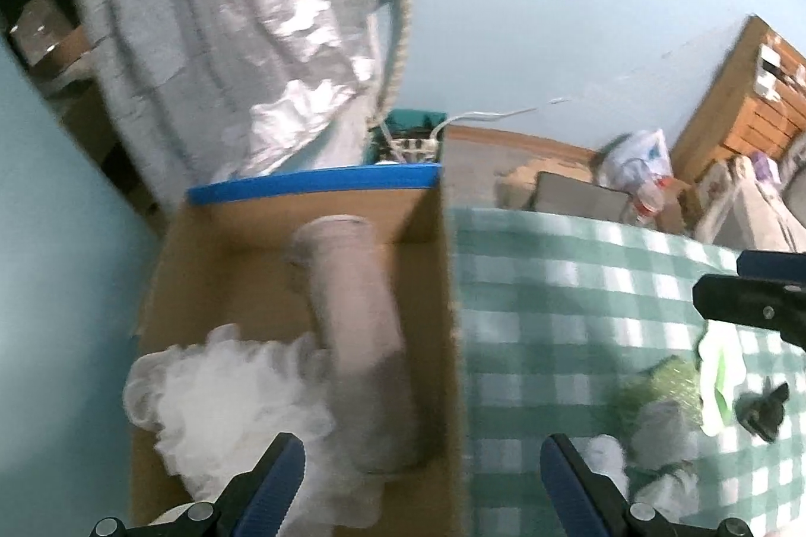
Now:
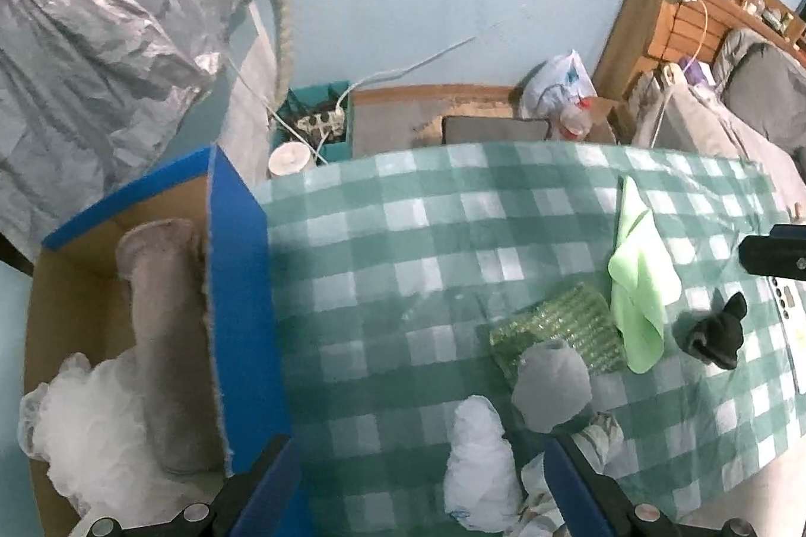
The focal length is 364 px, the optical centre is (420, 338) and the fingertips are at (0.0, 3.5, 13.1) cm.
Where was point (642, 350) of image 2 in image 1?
[715, 418]
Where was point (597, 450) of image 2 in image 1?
[683, 488]
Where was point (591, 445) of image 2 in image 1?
[679, 484]
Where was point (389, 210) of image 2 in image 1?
[548, 266]
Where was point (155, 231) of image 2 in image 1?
[347, 225]
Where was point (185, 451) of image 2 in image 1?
[382, 450]
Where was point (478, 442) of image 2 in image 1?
[610, 471]
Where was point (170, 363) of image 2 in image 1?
[377, 362]
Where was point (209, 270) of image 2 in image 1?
[456, 288]
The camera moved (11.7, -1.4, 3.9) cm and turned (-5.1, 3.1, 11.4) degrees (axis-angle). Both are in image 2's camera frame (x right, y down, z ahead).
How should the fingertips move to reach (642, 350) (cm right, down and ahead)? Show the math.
Same point in image 1: (715, 418)
Lens distortion: too large to triangulate
Estimated depth ~ 27.2 cm
Right of the camera ~ 19.2 cm
Down from the camera ~ 1.1 cm
From the fingertips = (right, down, depth) - fingertips = (19.2, 1.1, 27.2) - (0.0, 3.5, 13.1) = (19.2, -2.4, 14.1) cm
Would closing now pinch that exact spot? no
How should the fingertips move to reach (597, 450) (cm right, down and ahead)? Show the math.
Same point in image 1: (683, 488)
Lens distortion: too large to triangulate
Estimated depth ~ 22.2 cm
Right of the camera ~ 12.3 cm
Down from the camera ~ 7.7 cm
From the fingertips = (right, down, depth) - fingertips = (12.3, 7.7, 22.2) - (0.0, 3.5, 13.1) = (12.3, 4.2, 9.1) cm
Would closing now pinch that exact spot? no
